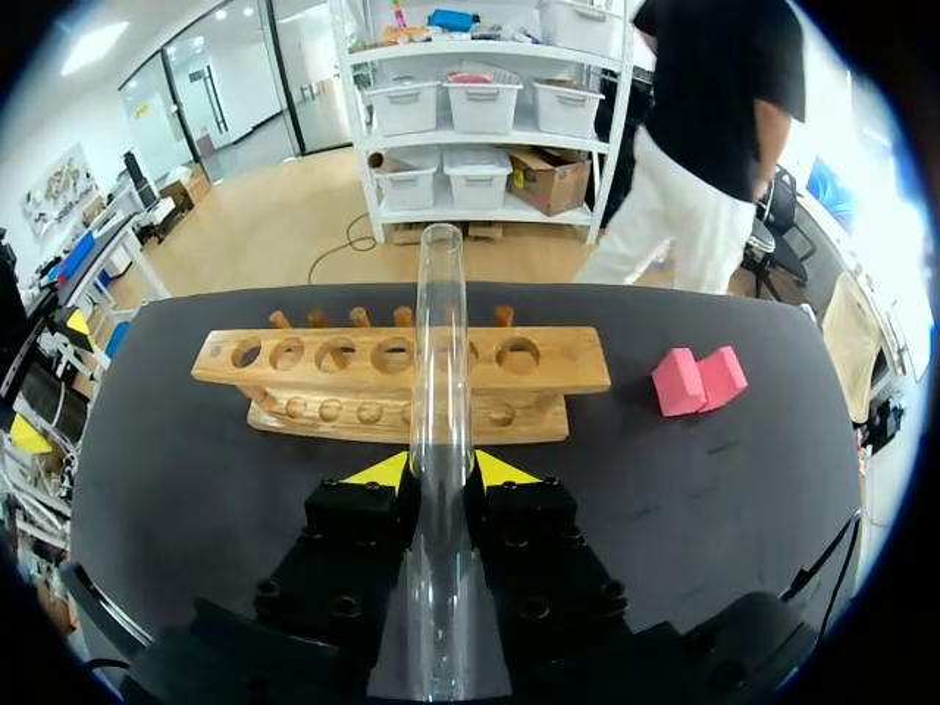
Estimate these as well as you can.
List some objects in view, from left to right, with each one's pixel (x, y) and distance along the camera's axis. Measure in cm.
1. wooden test tube rack: [348, 384], 14.0 cm
2. white plastic bin: [403, 106], 96.1 cm
3. white plastic bin: [411, 188], 133.2 cm
4. white storage shelf: [444, 209], 142.0 cm
5. white plastic bin: [478, 176], 125.2 cm
6. white plastic bin: [489, 107], 94.4 cm
7. white storage shelf: [526, 132], 106.0 cm
8. cardboard box: [551, 181], 122.4 cm
9. white plastic bin: [560, 109], 95.4 cm
10. pink block: [677, 381], 18.8 cm

